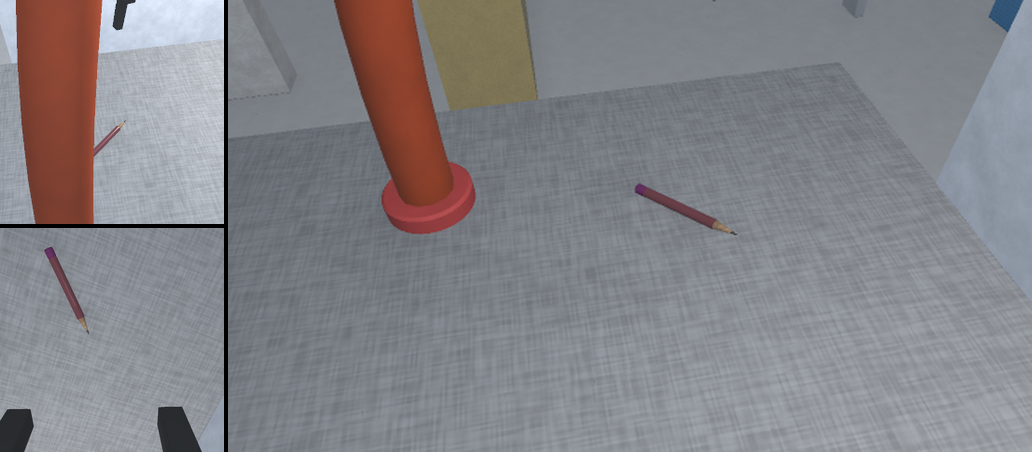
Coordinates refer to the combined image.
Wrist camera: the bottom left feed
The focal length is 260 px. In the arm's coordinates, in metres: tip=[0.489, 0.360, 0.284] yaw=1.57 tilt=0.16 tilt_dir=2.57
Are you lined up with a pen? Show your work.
Pen: at (66, 286)
Spot straight below the gripper: (92, 311)
Gap right in the image ≈ -0.030 m
Gap up in the image ≈ 0.034 m
Image right, in the arm's axes = (cos(yaw), sin(yaw)) = (cos(1.57), sin(1.57)) = (0.001, 1.000)
Image up, in the arm's axes = (-sin(yaw), cos(yaw)) = (-1.000, 0.001)
Move = gap right * image right + gap up * image up = -0.030 * (0.001, 1.000) + 0.034 * (-1.000, 0.001) = (-0.034, -0.030) m
Target = tip + move = (0.489, 0.360) + (-0.034, -0.030) = (0.455, 0.330) m
Length of the move = sqrt((-0.034)^2 + (-0.030)^2) = 0.045 m
Lined up (within 0.02 m)? 0.045 >= 0.02, so no
